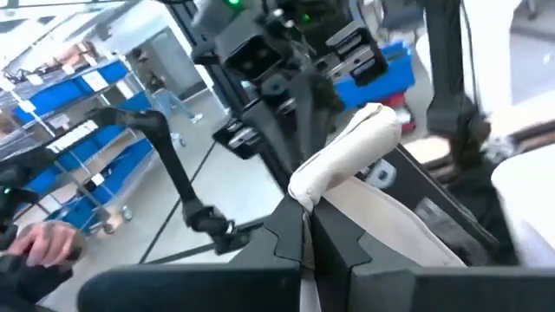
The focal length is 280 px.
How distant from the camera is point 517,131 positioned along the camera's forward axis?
1.898ft

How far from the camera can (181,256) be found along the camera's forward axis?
2.23 metres

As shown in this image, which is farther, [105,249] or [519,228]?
[105,249]

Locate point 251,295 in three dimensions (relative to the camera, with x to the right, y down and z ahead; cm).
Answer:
(-0.3, 1.7, 3.6)

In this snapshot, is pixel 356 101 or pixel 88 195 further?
pixel 88 195

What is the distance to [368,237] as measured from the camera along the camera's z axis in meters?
0.07

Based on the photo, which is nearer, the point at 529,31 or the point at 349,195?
the point at 349,195

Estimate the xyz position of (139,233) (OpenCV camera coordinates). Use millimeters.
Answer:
(-1474, 799, 2967)

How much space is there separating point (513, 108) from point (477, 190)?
0.30m

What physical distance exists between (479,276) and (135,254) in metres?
3.08

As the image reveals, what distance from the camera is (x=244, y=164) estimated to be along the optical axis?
3.06 m

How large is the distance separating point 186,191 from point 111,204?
3313mm

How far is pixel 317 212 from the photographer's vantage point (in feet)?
0.28

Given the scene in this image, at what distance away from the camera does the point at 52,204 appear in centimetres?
310.3

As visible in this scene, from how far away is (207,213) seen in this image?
0.70 m

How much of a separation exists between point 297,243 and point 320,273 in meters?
0.02

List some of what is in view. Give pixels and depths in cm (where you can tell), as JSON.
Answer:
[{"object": "cloth", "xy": [399, 226]}, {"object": "tan-beige garment", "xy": [342, 165], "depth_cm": 9.5}]

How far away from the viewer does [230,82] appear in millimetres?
512
